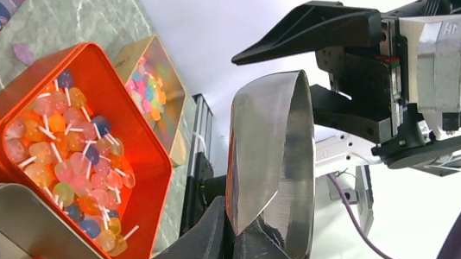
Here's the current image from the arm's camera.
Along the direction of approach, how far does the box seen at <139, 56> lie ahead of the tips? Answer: 0.325 m
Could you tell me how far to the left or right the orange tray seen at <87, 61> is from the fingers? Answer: 0.168 m left
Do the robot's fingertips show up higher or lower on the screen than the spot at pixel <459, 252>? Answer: higher
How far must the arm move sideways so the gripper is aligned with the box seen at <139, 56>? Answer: 0.147 m left
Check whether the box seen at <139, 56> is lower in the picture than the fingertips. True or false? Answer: false
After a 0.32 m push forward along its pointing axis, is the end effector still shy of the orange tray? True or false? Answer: false
